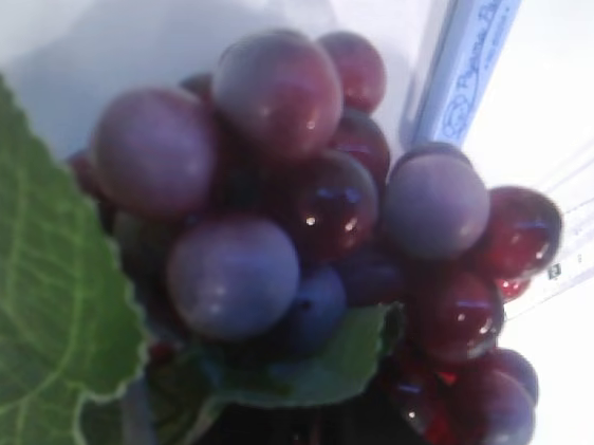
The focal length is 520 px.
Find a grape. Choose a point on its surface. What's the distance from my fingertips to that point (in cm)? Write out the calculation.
Where the fingertips would meet: at (308, 373), depth ≈ 12.0 cm
Grape: at (357, 60), depth ≈ 10.5 cm
Forward = object depth - fingertip depth = 10.5 - 12.0 = -1.5 cm
Right of the fingertips ≈ 1.0 cm
Down from the fingertips ≈ -6.7 cm
Total distance = sqrt(forward^2 + right^2 + down^2) = sqrt((-1.5)^2 + 1.0^2 + (-6.7)^2) = 6.9 cm
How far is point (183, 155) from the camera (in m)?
0.08
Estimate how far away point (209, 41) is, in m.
0.12
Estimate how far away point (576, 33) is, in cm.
15.2
